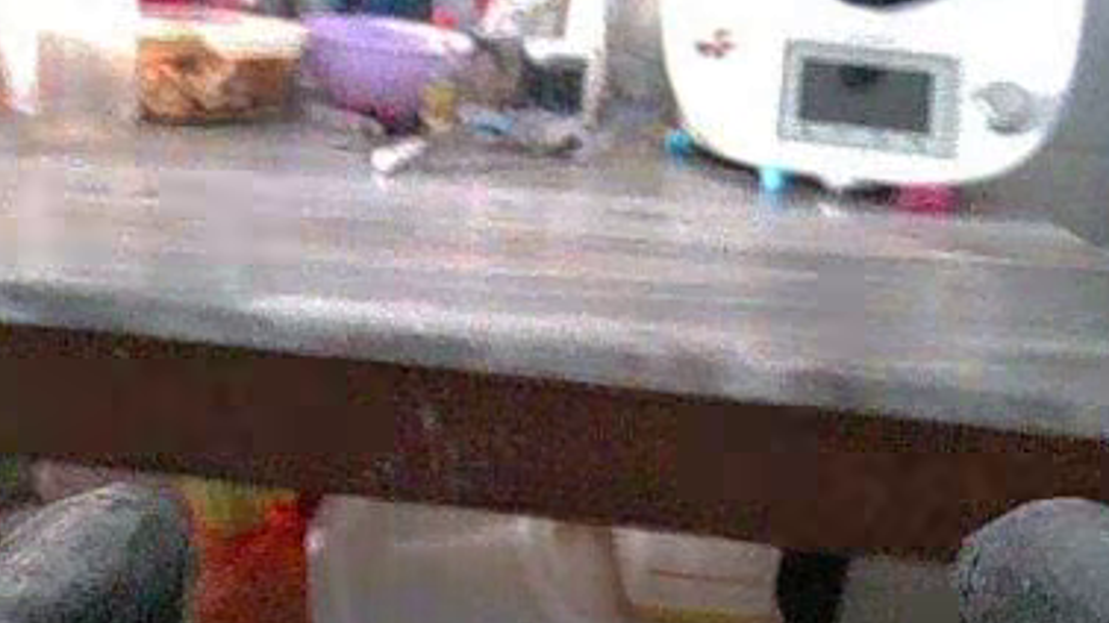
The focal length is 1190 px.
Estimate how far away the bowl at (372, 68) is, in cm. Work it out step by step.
Physical size ≈ 10.6 cm
Edges: (307, 58), (440, 79)
Size in the image = √((440 − 307)² + (79 − 58)²) = 135 px
Depth = focal length × physical size / size in the image = 1190 × 10.6 / 135 = 93.4 cm
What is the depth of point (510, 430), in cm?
50.7
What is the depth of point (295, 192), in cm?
67.8
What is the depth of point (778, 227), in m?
0.706
